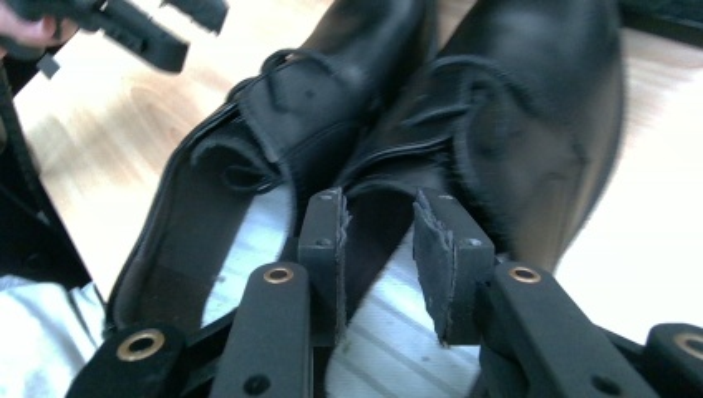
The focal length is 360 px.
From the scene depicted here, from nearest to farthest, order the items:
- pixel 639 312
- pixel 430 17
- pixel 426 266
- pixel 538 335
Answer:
pixel 538 335
pixel 426 266
pixel 639 312
pixel 430 17

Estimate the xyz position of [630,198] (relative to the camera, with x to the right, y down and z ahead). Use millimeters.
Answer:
(142, -1, 180)

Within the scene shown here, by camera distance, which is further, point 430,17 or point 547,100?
point 430,17

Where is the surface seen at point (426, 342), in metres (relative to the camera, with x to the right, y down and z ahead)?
(0.040, 0.075, 0.187)

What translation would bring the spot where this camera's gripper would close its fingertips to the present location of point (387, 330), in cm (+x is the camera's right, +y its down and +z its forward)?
(1.1, 6.3, 8.4)

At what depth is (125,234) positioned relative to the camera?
0.947 ft

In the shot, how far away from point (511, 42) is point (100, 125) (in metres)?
0.380

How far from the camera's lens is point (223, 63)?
12.75 inches

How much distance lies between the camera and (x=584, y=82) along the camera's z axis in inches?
5.72

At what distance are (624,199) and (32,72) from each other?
61.7 centimetres

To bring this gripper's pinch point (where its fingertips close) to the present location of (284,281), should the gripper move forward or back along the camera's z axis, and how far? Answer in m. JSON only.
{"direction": "back", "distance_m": 0.042}

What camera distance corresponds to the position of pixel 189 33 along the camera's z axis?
35.9cm

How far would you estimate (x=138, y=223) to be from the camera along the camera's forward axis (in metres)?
0.288

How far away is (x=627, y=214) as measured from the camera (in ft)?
0.583

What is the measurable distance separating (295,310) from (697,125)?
0.748ft

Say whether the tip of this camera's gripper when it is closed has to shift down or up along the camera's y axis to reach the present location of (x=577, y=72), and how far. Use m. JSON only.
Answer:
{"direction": "up", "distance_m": 0.059}

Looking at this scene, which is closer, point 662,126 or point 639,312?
point 639,312

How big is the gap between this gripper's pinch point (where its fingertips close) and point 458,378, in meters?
0.112

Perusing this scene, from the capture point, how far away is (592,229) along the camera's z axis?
18.0cm

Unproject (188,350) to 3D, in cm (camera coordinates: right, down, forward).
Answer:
(-2.7, 2.5, 6.0)

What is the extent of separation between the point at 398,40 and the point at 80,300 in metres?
0.294

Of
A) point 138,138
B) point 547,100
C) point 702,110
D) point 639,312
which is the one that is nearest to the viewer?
point 547,100

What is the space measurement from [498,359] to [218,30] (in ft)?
0.811

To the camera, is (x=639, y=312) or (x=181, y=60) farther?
(x=181, y=60)

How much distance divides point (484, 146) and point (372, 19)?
13.4cm

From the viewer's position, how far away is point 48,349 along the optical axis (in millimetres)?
245

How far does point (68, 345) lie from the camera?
0.249 m
